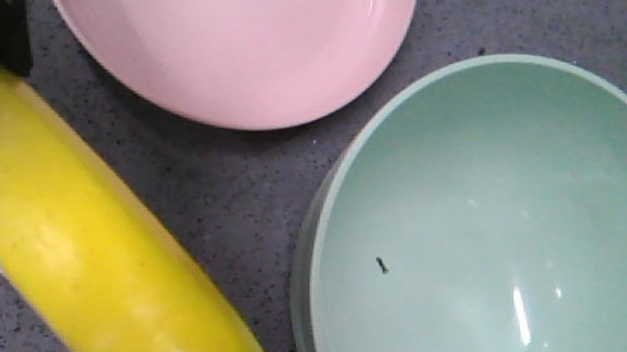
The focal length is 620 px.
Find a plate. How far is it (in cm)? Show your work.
Location: (233, 19)
Edges: (80, 42), (402, 42)
Apparent size = 402 − 80 = 322 px
True size ≈ 16.1 cm
Depth = focal length × true size / apparent size = 620 × 16.1 / 322 = 31.0 cm
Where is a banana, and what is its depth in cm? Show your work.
Location: (80, 235)
Edges: (2, 271), (108, 166)
Apparent size = √((108 − 2)² + (271 − 166)²) = 149 px
True size ≈ 3.8 cm
Depth = focal length × true size / apparent size = 620 × 3.8 / 149 = 15.8 cm
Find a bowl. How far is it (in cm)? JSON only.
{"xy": [477, 273], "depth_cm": 34.0}
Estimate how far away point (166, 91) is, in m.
0.296
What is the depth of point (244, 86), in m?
0.317
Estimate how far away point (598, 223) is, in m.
0.309
